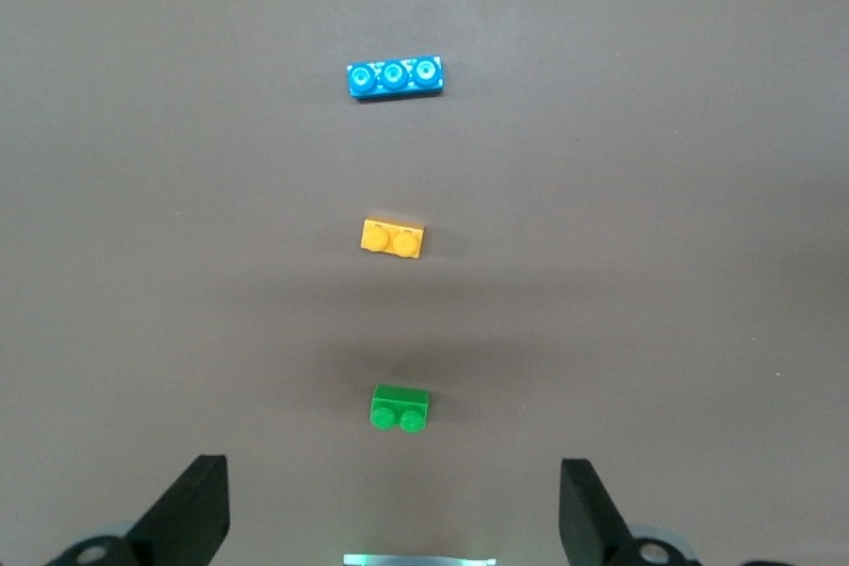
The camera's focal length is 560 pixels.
Prompt: sideways and vertical correction to aim the gripper at the yellow block (cm)? Digits only. Positive means right and up.
Response: -4.0, 4.7

Prompt: how far forward must the claw go to be level with the yellow block
Give it in cm. Digits only.
Response: 43.3

